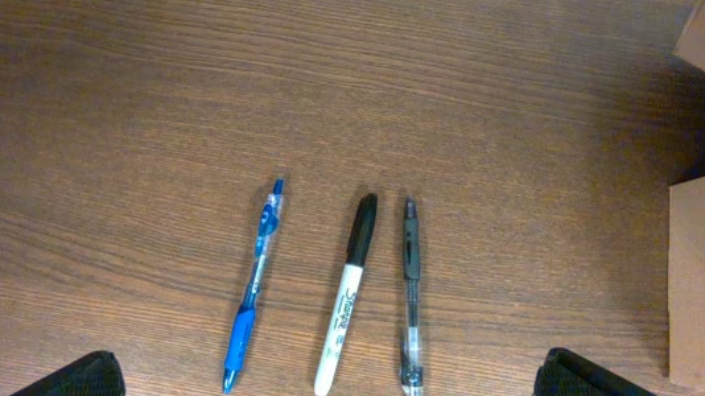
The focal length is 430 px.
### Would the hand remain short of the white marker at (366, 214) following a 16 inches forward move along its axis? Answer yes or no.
No.

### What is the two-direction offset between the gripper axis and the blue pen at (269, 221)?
2 inches left; 2 inches down.

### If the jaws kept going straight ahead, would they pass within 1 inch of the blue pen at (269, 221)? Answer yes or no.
No.

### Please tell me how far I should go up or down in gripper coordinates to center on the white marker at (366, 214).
2 inches down.

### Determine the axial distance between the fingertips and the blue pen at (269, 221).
7 inches.

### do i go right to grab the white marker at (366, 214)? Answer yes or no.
Yes.

